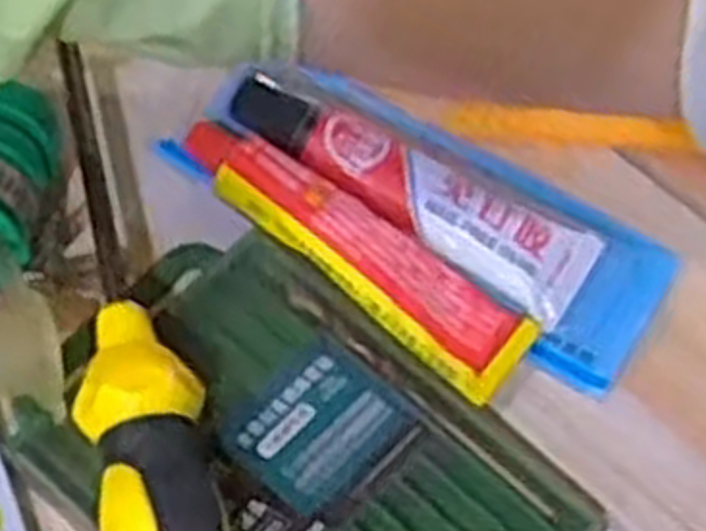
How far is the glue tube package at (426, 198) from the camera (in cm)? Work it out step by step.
Edges: (228, 86), (646, 340)
Real span: about 12.2 cm
Span in the image = sqrt((646 - 228)^2 + (340 - 86)^2) = 489 px
Focal length: about 1390 px
Depth = focal length * real span / span in the image = 1390 * 12.2 / 489 = 34.7 cm
